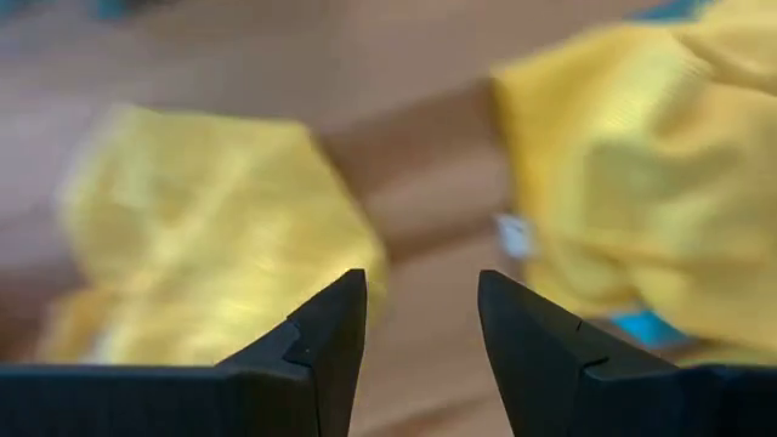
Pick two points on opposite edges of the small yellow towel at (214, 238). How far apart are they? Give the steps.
Physical span ≈ 17.0 cm
Edges: (67, 234), (380, 243)
Span in the image = √((380 − 67)² + (243 − 234)²) = 313 px
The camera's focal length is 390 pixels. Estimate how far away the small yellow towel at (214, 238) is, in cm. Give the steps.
Distance = focal length × physical span ÷ span in the image = 390 × 17.0 ÷ 313 = 21.2 cm
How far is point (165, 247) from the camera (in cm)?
20.2
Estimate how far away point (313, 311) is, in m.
0.077
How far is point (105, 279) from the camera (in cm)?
21.4
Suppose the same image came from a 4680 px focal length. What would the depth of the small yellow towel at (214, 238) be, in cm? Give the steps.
Distance = focal length × physical span ÷ span in the image = 4680 × 17.0 ÷ 313 = 254.2 cm
